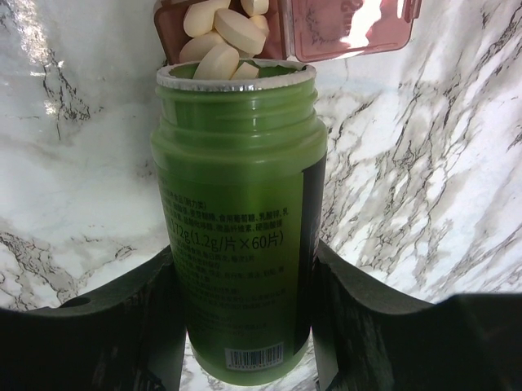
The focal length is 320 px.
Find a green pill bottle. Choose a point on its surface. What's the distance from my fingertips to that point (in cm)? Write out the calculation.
Where the fingertips would meet: pixel (250, 239), depth ≈ 14.9 cm
Green pill bottle: pixel (240, 146), depth ≈ 7.1 cm
Ahead = object depth - fingertip depth = 7.1 - 14.9 = -7.8 cm
Right of the fingertips ≈ 0.1 cm
Down from the fingertips ≈ -3.1 cm
Straight-line distance = √(ahead² + right² + down²) = √((-7.8)² + 0.1² + (-3.1)²) = 8.4 cm
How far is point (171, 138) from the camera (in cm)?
7.6
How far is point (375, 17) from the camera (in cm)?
9.9
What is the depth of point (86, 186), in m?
0.147
